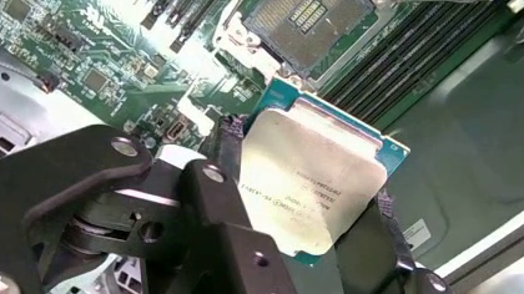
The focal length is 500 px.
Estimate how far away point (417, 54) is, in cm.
30.0
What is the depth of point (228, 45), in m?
0.299
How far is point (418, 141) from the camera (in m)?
0.296
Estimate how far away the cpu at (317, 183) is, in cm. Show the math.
Physical size ≈ 4.3 cm
Edges: (242, 140), (363, 210)
Apparent size = √((363 - 242)² + (210 - 140)²) = 140 px
Distance from the camera = focal length × physical size / apparent size = 500 × 4.3 / 140 = 15.4 cm
